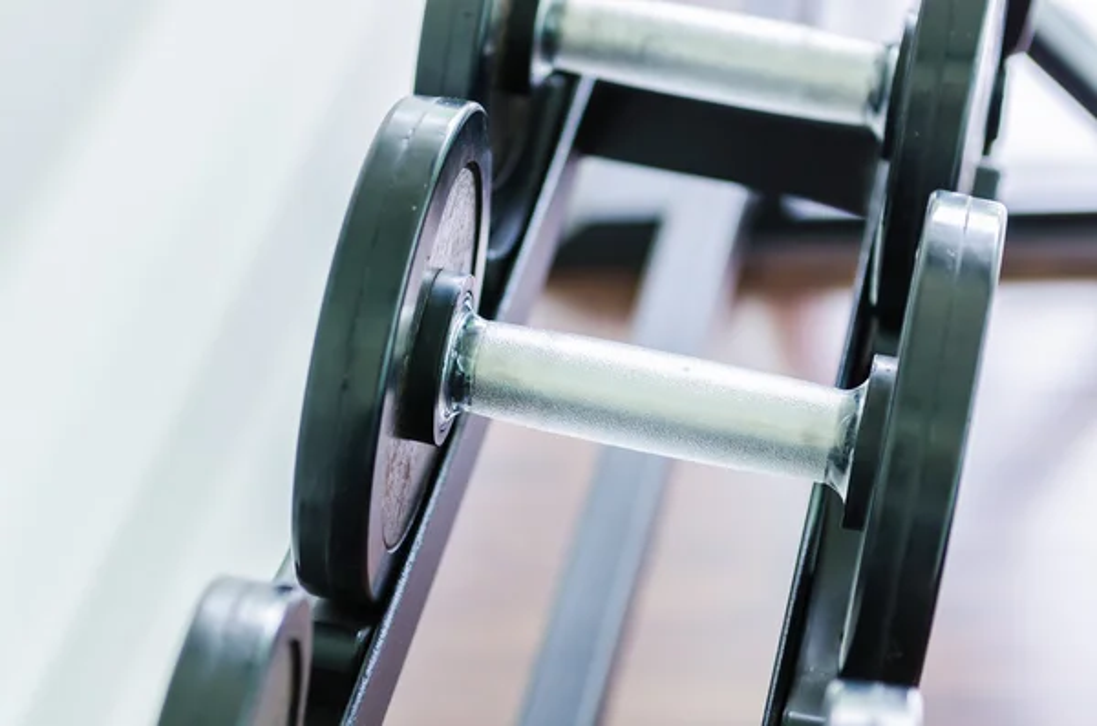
- larger item between the metal tube located at 653,401 and the black weight plate located at 373,342: black weight plate
- the metal tube located at 653,401 width (real) (cm): 3
- the black weight plate located at 373,342 z distance from camera (cm): 64
